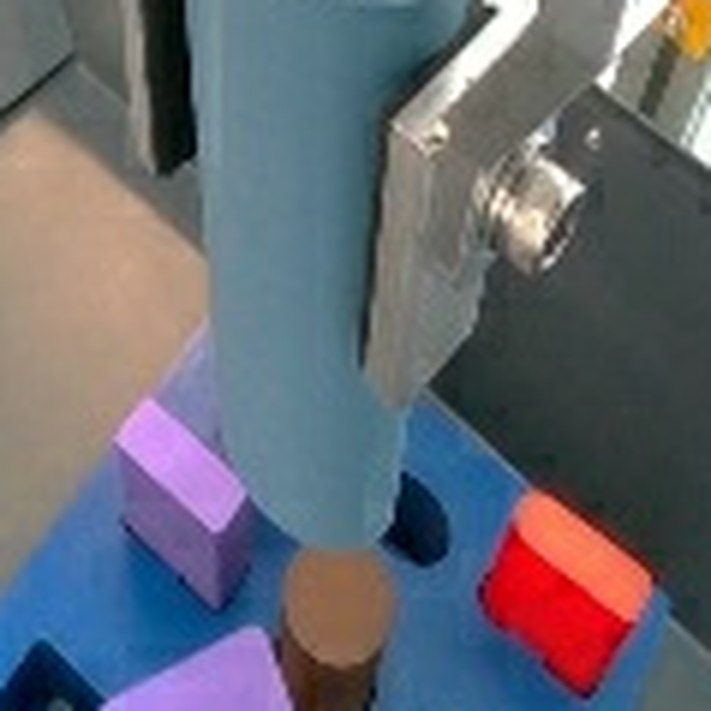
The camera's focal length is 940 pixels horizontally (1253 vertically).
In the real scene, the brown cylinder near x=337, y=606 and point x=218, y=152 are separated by 9 inches, point to point.
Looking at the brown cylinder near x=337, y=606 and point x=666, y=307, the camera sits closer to the brown cylinder near x=337, y=606.
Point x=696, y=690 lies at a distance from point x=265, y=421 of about 14 inches.
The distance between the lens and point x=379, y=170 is 5 inches.
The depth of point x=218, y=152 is 5 inches.
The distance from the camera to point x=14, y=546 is 17 inches.
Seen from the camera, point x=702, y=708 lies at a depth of 18 inches.
